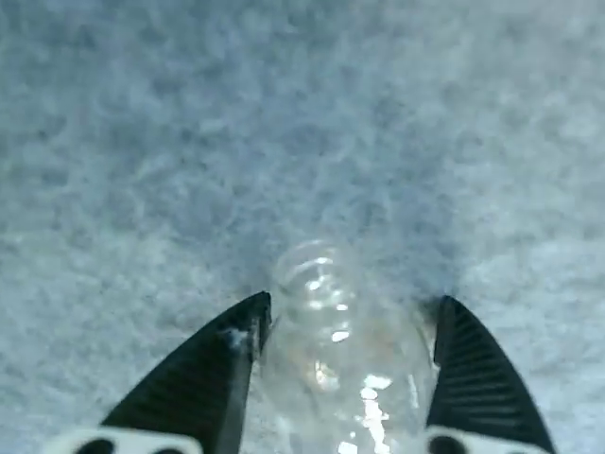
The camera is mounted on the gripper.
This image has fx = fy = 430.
What's the depth to the point at [511, 71]? No need to be exact.
=> It's about 9 cm away.
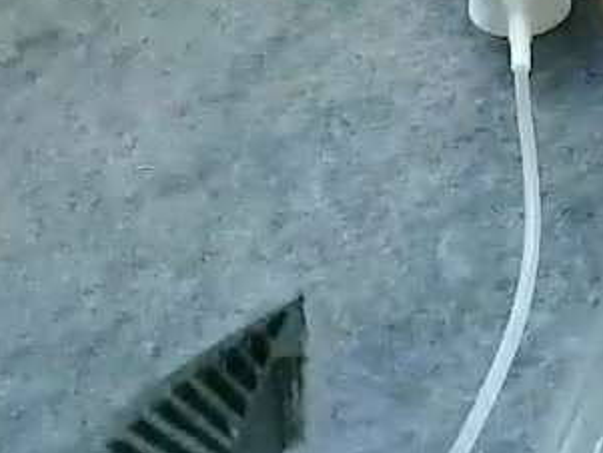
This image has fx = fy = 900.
What's the depth to the point at [201, 237]? No need to be exact.
=> It's about 23 cm away.
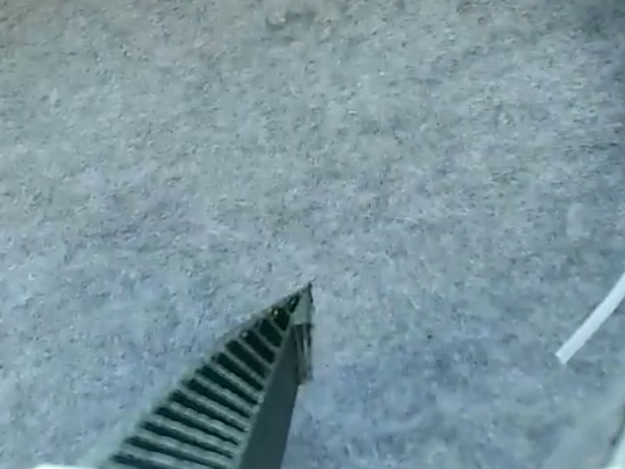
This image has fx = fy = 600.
What's the depth to the point at [111, 407]? No need to be exact.
=> It's about 20 cm away.
